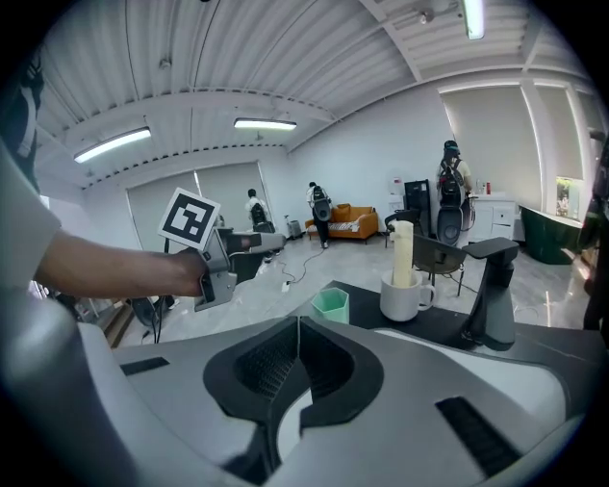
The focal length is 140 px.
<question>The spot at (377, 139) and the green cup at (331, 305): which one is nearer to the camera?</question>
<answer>The green cup at (331, 305)</answer>
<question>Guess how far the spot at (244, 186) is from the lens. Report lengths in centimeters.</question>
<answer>355.5 centimeters</answer>
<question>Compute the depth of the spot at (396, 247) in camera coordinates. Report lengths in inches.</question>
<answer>11.5 inches</answer>
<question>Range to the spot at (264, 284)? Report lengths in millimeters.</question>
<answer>2100 millimeters</answer>
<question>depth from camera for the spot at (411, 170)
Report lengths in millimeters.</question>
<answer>2071 millimeters</answer>
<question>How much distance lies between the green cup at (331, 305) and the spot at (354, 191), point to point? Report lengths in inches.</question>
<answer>126.6 inches</answer>
